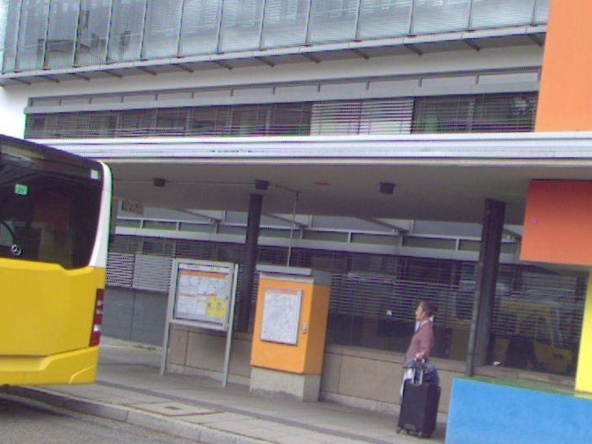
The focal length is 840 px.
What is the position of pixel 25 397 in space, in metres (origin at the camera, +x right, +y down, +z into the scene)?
(-3.64, 2.30, 11.61)

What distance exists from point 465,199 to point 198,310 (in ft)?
16.6

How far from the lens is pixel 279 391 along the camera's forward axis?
13.1 metres

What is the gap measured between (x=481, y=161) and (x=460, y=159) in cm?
28

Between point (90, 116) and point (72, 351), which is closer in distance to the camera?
point (72, 351)

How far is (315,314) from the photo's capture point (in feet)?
42.6

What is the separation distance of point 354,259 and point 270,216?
2.00 meters

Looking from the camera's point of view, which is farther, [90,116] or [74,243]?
[90,116]

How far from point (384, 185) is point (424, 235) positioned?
18.6 ft

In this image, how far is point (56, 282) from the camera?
394 inches

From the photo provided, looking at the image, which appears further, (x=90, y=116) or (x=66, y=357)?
(x=90, y=116)

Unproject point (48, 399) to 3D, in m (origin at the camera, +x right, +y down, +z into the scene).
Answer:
(-3.24, 2.26, 11.31)

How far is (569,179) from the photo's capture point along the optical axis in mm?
9667

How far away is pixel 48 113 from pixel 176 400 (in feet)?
52.8

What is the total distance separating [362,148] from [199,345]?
557cm

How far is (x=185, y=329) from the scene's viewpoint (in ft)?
51.2

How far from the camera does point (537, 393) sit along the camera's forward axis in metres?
9.21

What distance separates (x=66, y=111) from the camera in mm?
25189

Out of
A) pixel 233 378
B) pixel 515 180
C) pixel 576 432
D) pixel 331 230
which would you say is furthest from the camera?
pixel 331 230

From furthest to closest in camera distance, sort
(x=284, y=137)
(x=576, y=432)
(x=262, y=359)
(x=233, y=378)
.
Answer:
(x=233, y=378) → (x=262, y=359) → (x=284, y=137) → (x=576, y=432)

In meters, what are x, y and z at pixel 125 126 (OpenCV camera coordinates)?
(-4.52, -2.40, 23.82)

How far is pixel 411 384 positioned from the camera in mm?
10387

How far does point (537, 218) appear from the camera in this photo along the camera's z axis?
9.93 meters
